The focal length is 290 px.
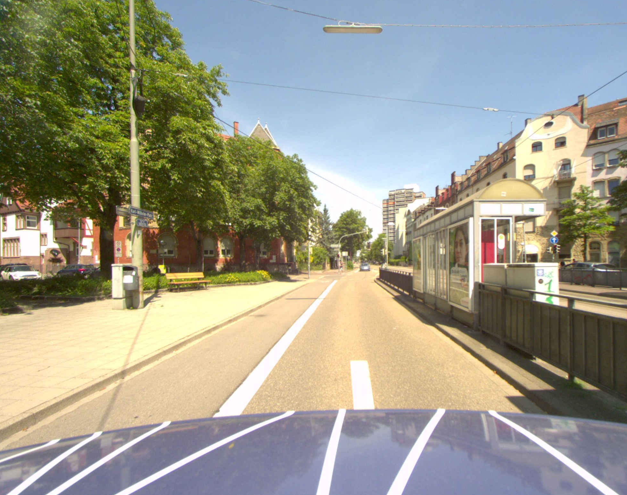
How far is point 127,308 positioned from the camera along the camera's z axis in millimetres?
9106

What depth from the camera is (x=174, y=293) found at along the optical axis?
1395 centimetres

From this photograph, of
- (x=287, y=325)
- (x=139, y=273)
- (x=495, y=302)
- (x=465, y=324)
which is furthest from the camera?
(x=139, y=273)

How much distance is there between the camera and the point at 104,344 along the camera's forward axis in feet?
19.6

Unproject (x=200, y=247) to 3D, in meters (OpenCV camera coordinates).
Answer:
(-11.81, 0.02, 32.80)

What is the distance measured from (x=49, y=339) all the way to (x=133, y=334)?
1391 millimetres

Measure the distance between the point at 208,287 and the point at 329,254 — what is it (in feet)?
134

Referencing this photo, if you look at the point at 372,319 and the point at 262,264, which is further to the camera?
the point at 262,264

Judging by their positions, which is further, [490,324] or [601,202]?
[601,202]

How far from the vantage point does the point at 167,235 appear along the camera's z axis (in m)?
33.9

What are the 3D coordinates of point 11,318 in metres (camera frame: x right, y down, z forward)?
(-7.63, 1.85, 8.23)

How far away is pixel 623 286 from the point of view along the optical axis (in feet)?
37.7

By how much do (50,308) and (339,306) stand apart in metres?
9.41

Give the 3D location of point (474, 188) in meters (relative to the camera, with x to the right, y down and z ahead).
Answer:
(28.90, -10.52, 49.91)

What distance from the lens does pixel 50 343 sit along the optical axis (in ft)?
19.9

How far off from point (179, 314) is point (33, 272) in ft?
83.3

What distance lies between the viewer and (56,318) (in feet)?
27.6

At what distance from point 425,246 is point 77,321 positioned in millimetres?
9870

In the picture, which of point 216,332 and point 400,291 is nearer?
point 216,332

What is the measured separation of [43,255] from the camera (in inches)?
1835

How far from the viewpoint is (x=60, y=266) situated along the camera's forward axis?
40416 mm

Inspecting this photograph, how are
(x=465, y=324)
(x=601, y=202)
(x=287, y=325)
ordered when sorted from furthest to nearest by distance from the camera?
(x=601, y=202), (x=287, y=325), (x=465, y=324)

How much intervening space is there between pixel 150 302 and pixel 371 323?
853cm
